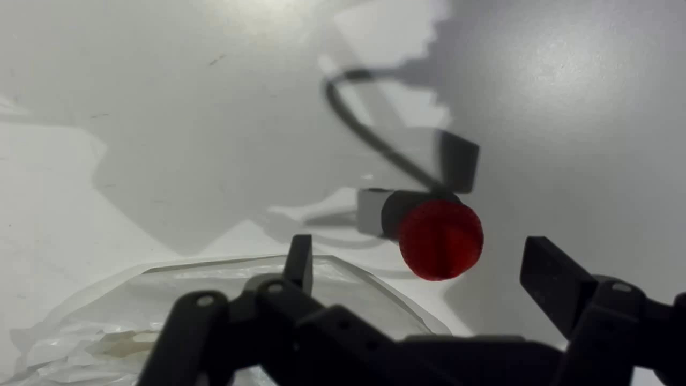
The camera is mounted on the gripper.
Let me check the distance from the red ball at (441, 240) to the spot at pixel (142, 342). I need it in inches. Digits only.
7.6
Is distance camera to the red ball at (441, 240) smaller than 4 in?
No
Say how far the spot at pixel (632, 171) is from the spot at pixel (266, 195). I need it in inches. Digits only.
8.1
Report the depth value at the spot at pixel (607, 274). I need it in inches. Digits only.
9.4
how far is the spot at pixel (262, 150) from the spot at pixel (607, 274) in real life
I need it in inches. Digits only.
8.7
